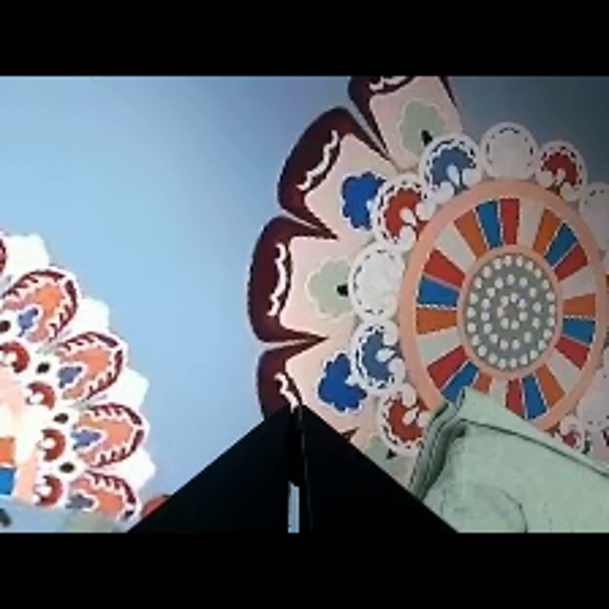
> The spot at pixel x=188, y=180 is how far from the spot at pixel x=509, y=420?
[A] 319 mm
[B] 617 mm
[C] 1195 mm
[A]
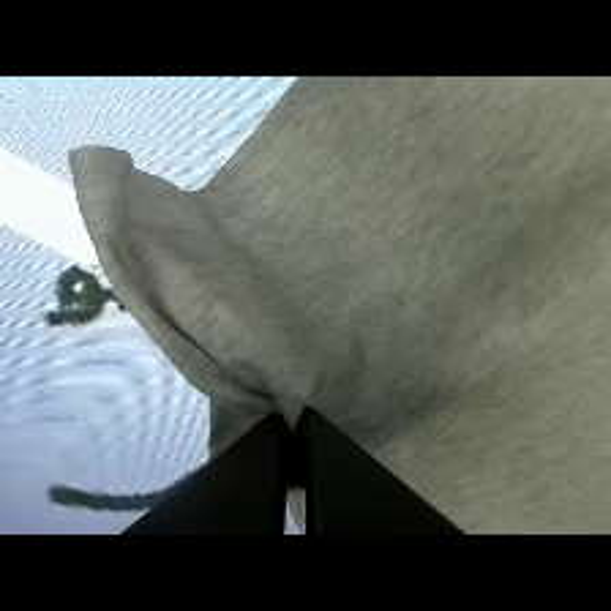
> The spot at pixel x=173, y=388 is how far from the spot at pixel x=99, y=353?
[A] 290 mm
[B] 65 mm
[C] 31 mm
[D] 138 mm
[C]
